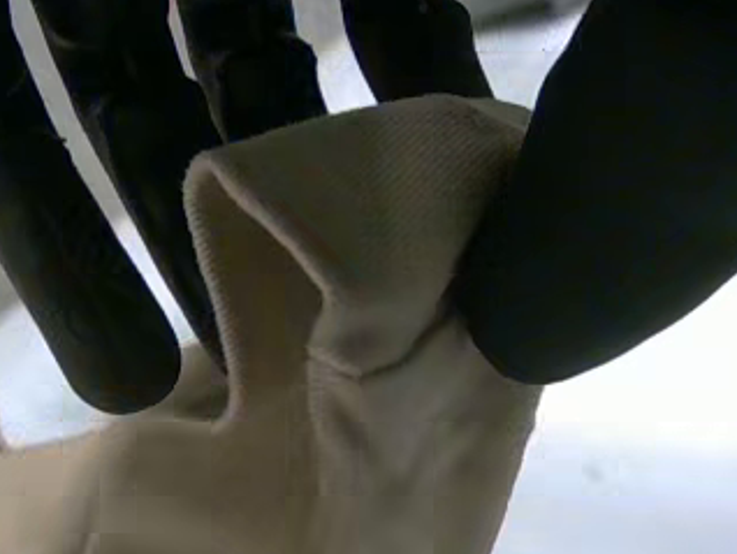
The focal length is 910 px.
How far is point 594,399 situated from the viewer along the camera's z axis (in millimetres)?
317

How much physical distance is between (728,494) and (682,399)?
0.048 m

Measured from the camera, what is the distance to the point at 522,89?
2.003 ft

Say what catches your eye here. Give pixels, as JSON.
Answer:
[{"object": "tan garment", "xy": [314, 525]}]

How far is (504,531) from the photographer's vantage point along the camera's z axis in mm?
280

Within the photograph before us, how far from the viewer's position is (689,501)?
257mm

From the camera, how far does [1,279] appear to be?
2.727 ft

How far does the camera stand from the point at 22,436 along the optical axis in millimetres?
545

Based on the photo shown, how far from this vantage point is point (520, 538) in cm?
27.5

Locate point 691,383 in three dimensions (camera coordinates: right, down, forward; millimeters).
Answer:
(107, 36, 300)

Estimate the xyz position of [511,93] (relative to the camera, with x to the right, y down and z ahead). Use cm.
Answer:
(9.3, -11.8, 61.5)

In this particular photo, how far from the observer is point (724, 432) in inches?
10.82
